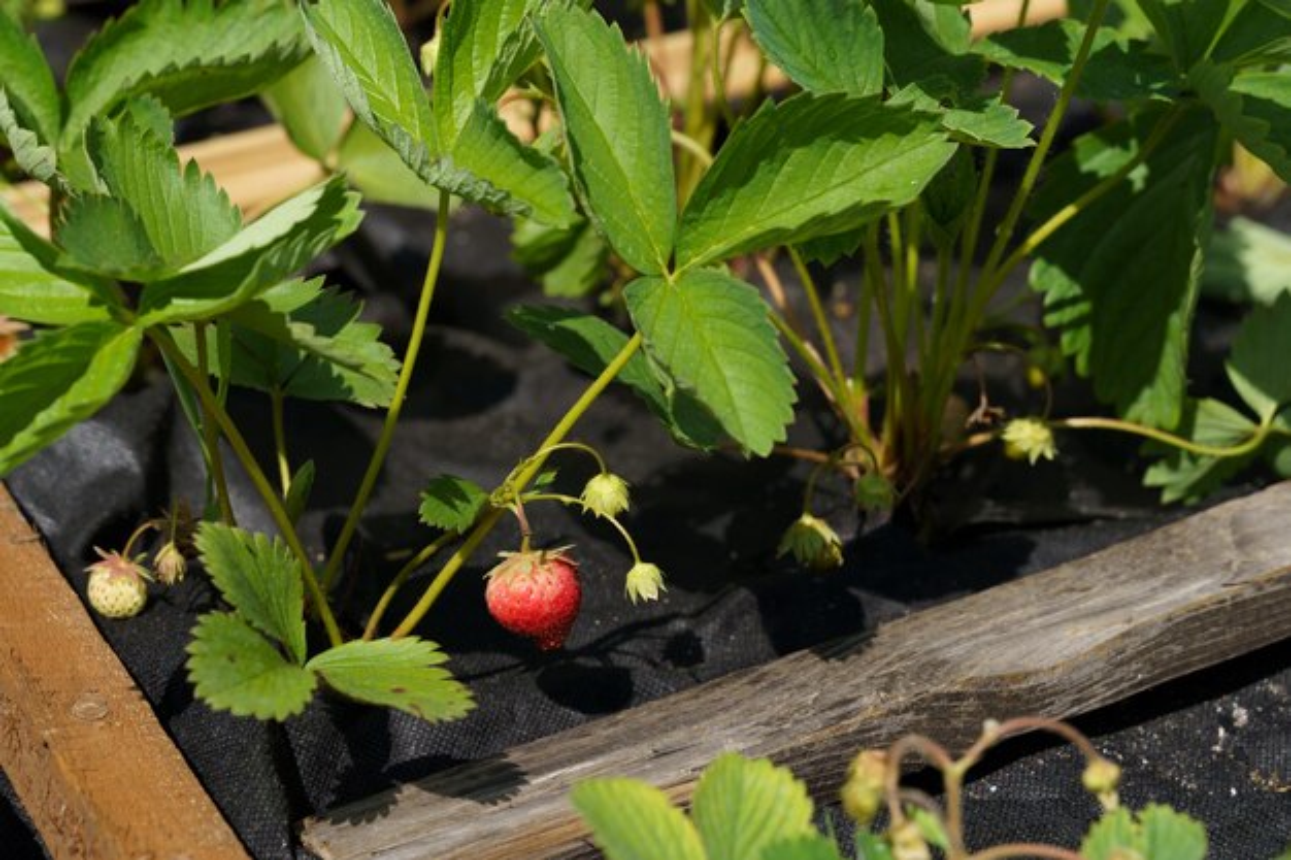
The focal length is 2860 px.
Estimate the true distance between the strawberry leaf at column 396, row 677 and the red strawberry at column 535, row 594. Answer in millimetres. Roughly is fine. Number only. 61
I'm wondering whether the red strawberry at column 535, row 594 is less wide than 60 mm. yep
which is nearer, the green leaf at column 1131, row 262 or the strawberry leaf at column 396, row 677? strawberry leaf
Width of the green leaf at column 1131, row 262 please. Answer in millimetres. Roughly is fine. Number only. 53
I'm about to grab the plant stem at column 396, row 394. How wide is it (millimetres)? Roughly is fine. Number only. 3
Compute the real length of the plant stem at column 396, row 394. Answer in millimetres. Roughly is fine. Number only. 116
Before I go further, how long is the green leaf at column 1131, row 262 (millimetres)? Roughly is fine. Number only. 98
